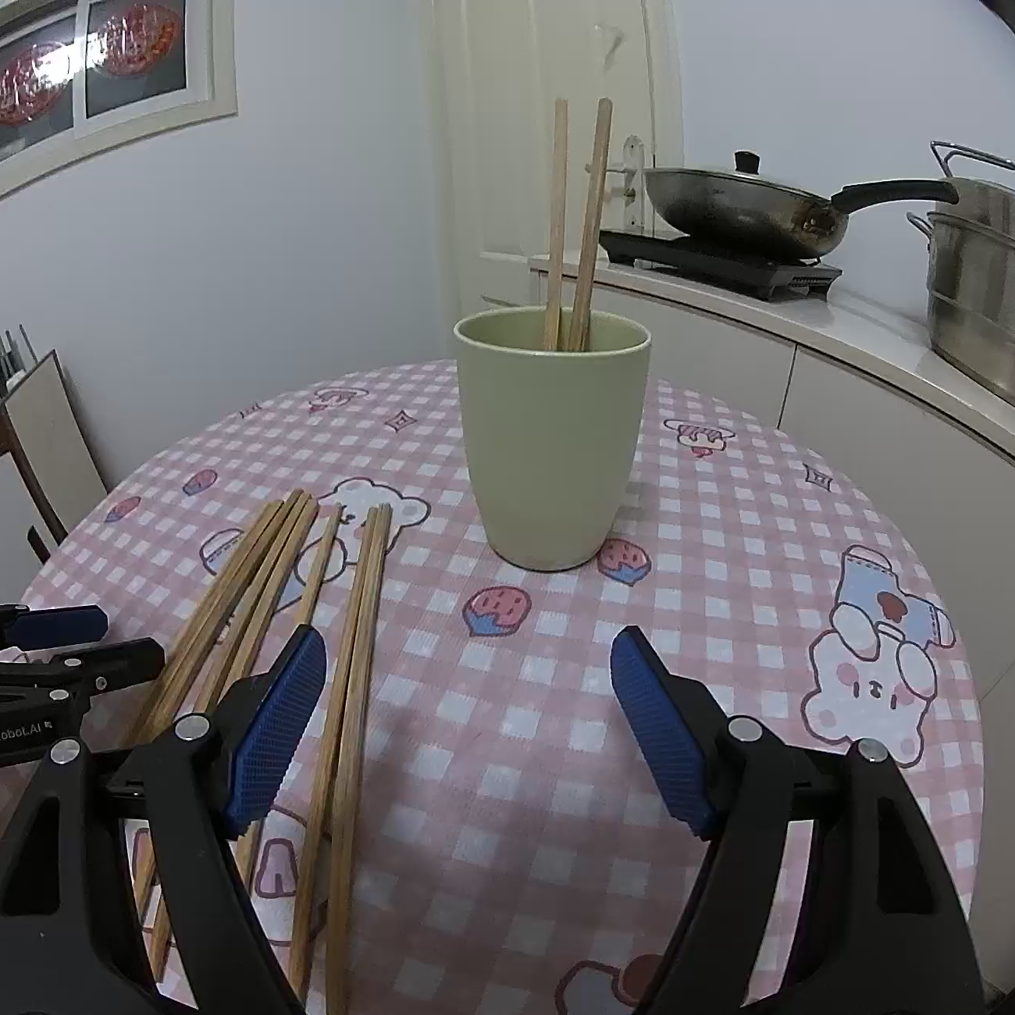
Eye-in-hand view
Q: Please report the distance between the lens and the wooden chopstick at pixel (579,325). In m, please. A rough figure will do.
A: Roughly 0.20 m.
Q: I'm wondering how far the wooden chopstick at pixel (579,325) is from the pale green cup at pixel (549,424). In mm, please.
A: Roughly 66 mm.
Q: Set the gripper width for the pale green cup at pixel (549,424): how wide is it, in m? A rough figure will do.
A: Roughly 0.07 m.
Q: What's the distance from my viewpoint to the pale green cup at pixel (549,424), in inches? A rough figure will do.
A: Roughly 6 in.
